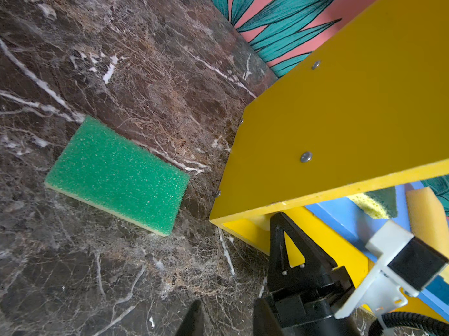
Would the yellow sponge at column 427, row 213 mostly fit inside a crop of the image's left half? Answer: no
Of the two ends of the x-interval covering the green sponge at column 104, row 172 and the yellow sponge at column 427, row 213, which, left or right, is set by the yellow sponge at column 427, row 213? Answer: right
Which side of the green sponge at column 104, row 172 would you tap to send it toward the middle of the picture, right or left? Answer: left
